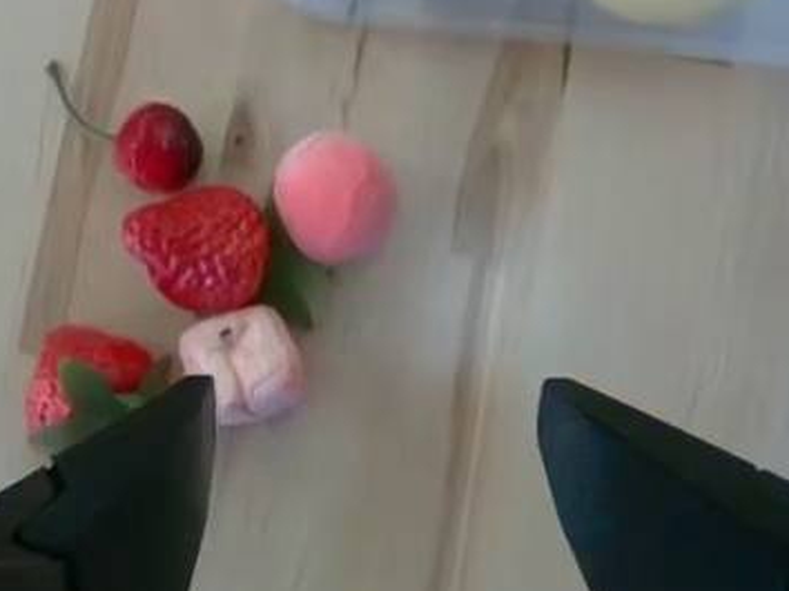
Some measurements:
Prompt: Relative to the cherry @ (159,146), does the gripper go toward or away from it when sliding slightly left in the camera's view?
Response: toward

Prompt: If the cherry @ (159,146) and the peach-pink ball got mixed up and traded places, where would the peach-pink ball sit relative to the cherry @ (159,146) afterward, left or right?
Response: left

